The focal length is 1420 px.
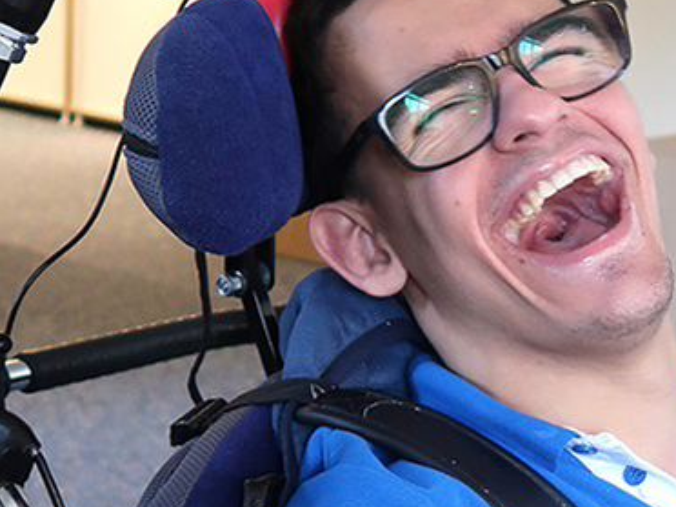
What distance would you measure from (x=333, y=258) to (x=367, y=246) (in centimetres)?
3

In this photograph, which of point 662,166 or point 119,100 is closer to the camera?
point 662,166

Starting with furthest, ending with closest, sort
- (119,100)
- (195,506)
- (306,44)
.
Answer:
(119,100) → (306,44) → (195,506)

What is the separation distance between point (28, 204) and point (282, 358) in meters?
4.86

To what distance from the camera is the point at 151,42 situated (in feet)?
3.27

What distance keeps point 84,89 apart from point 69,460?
5018 millimetres

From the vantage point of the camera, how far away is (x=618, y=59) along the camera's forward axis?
46.5 inches

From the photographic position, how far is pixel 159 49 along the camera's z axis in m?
0.97

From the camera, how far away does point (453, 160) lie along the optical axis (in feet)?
3.62

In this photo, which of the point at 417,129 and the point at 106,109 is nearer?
the point at 417,129

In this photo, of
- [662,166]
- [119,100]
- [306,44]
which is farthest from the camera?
[119,100]

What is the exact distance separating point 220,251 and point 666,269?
1.17 ft

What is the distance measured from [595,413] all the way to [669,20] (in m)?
3.91

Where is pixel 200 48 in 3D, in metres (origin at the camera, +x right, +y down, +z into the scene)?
(-0.09, -0.14, 0.97)

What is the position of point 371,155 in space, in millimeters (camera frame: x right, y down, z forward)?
(27, -80, 1159)

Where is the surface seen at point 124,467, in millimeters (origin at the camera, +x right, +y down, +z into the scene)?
(-474, 482, 3299)

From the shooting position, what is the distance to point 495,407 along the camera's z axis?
3.60 feet

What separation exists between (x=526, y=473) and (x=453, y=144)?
27cm

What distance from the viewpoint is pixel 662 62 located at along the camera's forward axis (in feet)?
16.0

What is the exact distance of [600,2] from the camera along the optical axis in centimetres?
117

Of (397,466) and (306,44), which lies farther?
(306,44)

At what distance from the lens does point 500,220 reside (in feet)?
3.67

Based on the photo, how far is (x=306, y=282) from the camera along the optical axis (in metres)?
1.23
